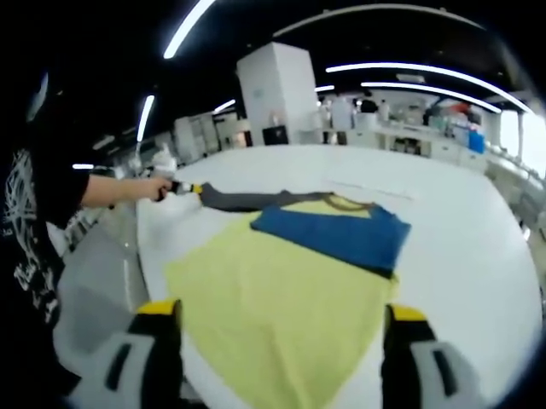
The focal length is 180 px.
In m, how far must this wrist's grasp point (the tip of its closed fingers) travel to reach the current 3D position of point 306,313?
0.10

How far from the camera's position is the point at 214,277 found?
279mm

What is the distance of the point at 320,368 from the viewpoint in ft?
0.45

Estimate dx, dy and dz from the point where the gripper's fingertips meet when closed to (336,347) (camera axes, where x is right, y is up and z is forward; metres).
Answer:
(0.051, -0.083, 0.024)

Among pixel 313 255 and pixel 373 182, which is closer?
pixel 313 255

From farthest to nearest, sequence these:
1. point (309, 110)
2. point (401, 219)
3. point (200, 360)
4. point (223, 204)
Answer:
point (309, 110)
point (223, 204)
point (401, 219)
point (200, 360)

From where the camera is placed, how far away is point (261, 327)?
193 millimetres

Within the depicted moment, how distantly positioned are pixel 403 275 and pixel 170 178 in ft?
1.90

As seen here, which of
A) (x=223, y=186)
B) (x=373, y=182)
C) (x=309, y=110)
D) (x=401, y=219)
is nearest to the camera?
(x=401, y=219)

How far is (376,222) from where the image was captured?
0.30 m

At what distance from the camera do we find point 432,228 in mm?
240

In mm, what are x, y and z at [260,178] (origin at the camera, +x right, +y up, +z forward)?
(-62, 140, 602)

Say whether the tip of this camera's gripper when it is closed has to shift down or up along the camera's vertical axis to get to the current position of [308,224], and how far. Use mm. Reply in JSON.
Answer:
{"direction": "up", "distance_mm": 46}

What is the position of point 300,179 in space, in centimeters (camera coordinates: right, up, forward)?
(6.5, 11.8, 51.8)

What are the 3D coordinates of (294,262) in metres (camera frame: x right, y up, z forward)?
(0.025, -0.066, 0.273)

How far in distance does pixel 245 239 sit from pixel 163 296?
19.8 centimetres

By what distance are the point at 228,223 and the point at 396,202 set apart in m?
0.39

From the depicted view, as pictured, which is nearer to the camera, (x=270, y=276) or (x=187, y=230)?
(x=270, y=276)

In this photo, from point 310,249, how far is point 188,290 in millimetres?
218

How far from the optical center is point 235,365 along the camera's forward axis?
0.15 metres

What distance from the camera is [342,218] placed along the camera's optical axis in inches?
12.90

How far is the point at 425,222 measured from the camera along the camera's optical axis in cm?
25.8

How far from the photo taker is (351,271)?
0.23 m

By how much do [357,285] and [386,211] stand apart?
7.18 inches

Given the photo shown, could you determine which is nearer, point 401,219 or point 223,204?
point 401,219

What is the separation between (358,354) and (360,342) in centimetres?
1.5

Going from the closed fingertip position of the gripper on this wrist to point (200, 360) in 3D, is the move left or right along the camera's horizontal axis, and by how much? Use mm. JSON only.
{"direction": "left", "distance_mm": 111}
